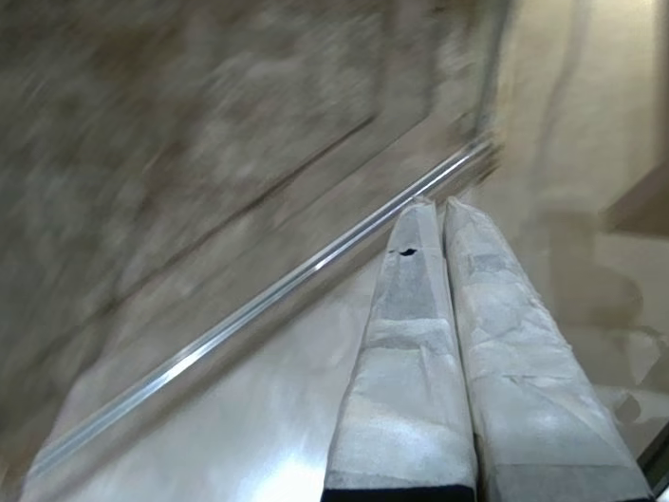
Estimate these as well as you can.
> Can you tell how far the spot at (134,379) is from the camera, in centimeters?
60.2cm
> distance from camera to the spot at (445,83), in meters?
0.648m
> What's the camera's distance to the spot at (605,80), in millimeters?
661mm
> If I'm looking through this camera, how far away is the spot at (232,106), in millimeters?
680mm
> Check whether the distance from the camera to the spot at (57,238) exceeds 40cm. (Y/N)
Y
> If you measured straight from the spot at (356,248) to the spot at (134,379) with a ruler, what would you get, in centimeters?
24.4cm
